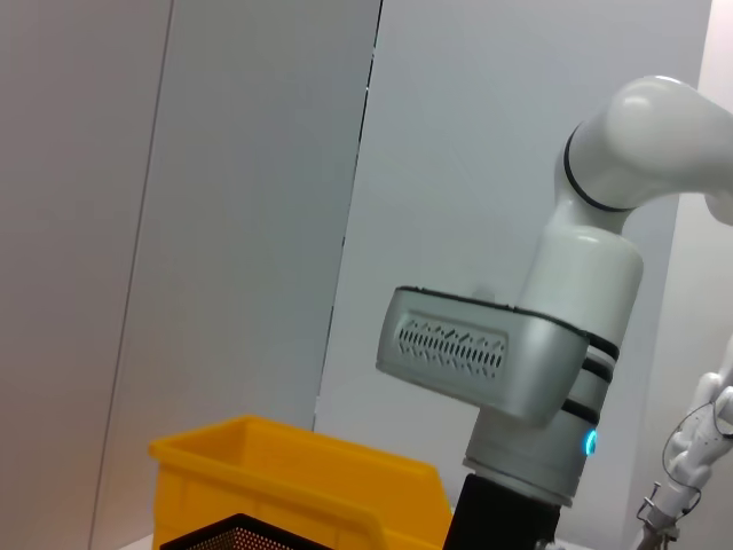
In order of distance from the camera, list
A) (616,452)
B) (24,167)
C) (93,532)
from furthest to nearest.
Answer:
(616,452), (93,532), (24,167)

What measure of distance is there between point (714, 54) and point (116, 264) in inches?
80.46

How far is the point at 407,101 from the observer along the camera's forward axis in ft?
2.984

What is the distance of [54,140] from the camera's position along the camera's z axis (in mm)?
465

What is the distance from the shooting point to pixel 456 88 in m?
0.891

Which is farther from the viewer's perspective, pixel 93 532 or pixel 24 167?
pixel 93 532

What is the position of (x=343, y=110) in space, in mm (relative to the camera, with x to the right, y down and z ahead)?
(-19, -208, 866)

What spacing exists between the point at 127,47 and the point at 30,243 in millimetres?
160

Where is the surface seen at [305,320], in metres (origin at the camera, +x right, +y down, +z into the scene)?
(-0.066, 0.052, 0.860)

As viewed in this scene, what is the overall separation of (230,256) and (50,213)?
0.743 feet

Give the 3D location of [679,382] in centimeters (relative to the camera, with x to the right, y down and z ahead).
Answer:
(98.7, 32.1, 216.7)

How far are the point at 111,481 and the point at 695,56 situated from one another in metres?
0.764

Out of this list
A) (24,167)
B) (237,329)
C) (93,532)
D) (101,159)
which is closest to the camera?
(24,167)

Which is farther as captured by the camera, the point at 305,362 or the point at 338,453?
the point at 305,362

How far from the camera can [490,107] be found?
878 mm

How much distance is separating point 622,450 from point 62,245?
0.655 meters

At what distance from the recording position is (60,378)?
1.660 ft

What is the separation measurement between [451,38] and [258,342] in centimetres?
45.9

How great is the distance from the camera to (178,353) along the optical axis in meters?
0.630

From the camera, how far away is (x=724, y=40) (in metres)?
2.038

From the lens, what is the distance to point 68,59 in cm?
46.4

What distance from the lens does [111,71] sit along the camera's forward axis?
501 millimetres

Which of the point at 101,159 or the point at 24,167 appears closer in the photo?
the point at 24,167
